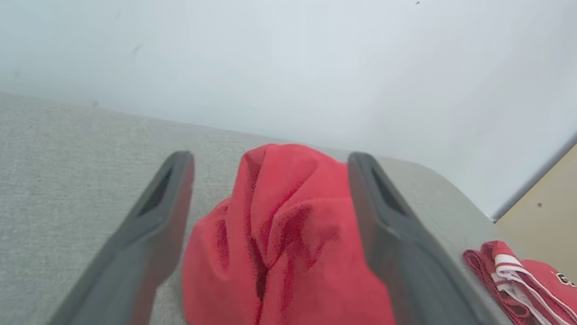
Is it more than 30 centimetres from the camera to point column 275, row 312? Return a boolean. False
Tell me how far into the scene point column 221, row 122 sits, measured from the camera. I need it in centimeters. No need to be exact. 59
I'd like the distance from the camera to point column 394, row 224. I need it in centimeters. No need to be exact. 8
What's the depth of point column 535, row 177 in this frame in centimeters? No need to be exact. 120
